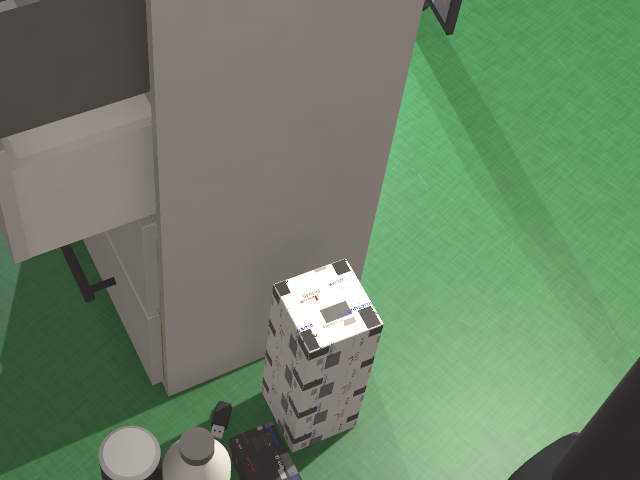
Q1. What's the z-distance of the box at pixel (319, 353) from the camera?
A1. It's roughly 97.0 centimeters from the lens.

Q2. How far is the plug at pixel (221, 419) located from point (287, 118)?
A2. Somewhere around 39.0 centimeters.

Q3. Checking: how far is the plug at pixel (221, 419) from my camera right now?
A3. Around 113.7 centimeters.

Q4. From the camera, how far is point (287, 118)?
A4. About 86.8 centimeters from the camera.

